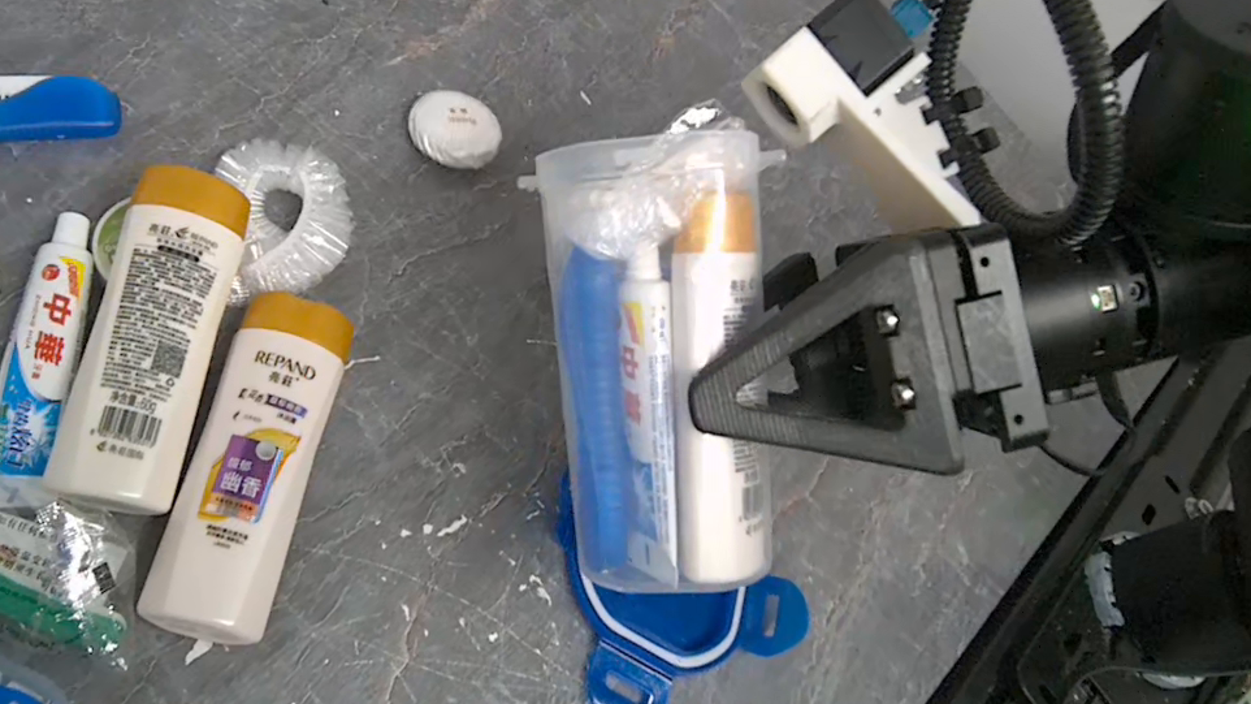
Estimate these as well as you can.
I'd like to know the width of the cream bottle at (x=216, y=570). Tell me briefly. Answer: Close to 3.8 cm.
I'd like the distance from the camera to the cream bottle at (x=216, y=570). Tell me briefly. Answer: About 28.3 cm from the camera.
The cream bottle at (x=216, y=570), length end to end? Tell me briefly. Answer: Around 11.7 cm, longest side.
